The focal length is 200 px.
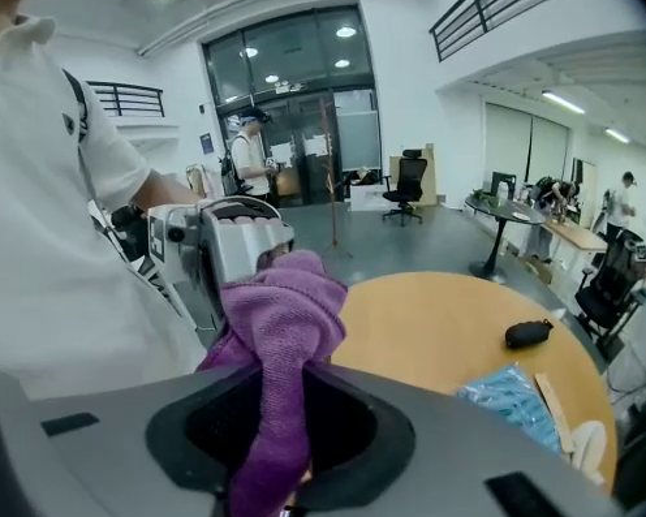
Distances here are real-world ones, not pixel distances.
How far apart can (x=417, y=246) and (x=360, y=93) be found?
10.766 ft

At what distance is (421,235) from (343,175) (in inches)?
89.10

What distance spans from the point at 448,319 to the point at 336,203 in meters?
4.044

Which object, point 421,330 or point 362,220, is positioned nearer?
point 421,330

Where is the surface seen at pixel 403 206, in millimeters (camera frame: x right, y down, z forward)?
(1377, -880, 3287)

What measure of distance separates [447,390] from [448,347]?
126 millimetres

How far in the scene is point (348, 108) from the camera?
3535 millimetres

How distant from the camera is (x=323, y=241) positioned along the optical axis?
2.838m

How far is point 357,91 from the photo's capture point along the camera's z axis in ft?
10.992

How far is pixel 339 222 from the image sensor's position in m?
3.449

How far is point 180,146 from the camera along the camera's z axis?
3.444 meters

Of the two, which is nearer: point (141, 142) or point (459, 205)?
point (141, 142)

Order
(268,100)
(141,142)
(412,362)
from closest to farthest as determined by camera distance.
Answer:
(412,362), (141,142), (268,100)

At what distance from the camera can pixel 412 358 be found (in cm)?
45.8

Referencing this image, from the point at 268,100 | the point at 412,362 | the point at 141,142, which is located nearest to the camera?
the point at 412,362

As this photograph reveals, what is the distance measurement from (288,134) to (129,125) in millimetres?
3120

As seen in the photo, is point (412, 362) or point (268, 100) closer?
point (412, 362)

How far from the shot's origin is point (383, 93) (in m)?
3.168

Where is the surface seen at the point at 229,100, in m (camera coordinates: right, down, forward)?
(-1.891, -3.543, 3.365)

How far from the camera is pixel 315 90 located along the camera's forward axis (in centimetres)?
332.3

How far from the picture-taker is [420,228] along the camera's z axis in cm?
298.2

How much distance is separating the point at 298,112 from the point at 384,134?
1783mm

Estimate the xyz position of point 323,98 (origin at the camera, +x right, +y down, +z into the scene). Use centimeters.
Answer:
(13.5, -322.5, 339.6)
